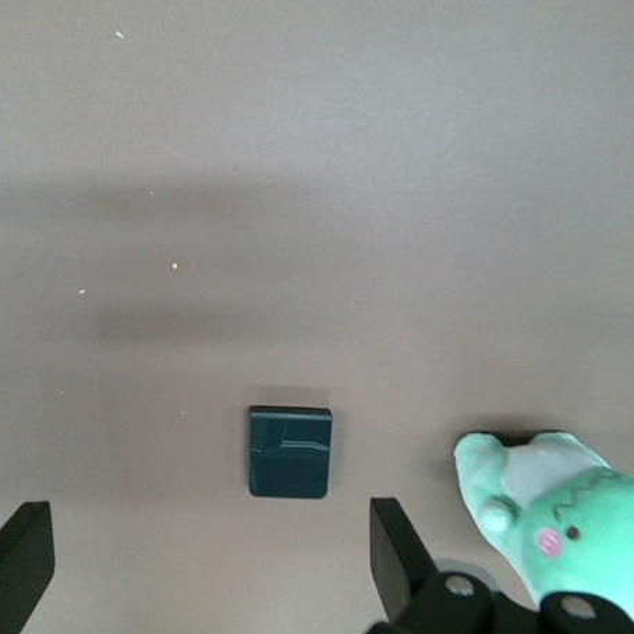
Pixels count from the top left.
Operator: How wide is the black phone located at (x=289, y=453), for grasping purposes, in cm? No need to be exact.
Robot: 7 centimetres
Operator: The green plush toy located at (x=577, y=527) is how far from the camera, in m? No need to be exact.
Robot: 0.32 metres
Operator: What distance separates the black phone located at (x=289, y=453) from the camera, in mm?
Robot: 474 millimetres
